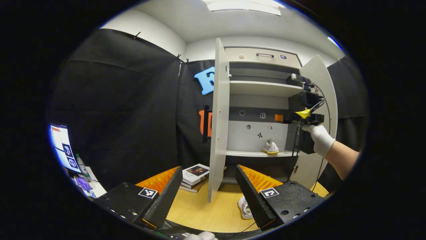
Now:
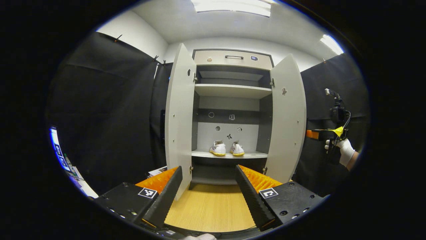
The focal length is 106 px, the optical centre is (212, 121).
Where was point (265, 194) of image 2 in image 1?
on the gripper
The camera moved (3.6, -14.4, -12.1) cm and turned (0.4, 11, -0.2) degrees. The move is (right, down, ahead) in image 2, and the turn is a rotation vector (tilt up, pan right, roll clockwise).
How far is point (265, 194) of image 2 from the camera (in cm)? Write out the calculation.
Same point in image 1: it moves with the camera, so can't triangulate
Depth ≈ 6.2 cm
